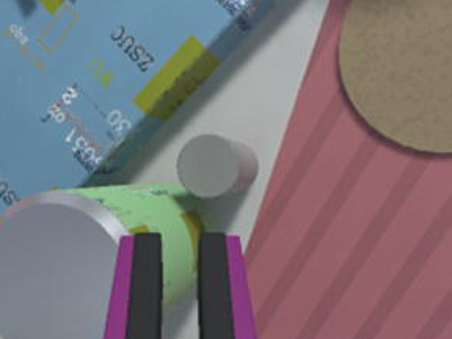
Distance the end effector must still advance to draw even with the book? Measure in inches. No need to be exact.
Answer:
Roughly 7 inches.
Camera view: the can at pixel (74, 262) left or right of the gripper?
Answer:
That's left.
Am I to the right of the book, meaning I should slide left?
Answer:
Yes.
